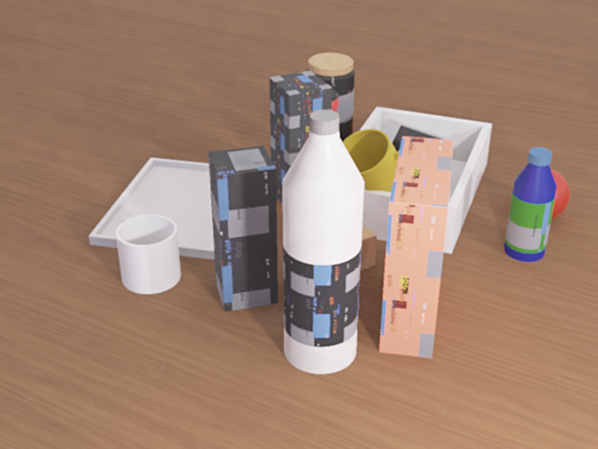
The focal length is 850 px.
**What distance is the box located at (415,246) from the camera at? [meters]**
0.95

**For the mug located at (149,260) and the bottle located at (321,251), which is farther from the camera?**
mug

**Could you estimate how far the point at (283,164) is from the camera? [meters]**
1.29

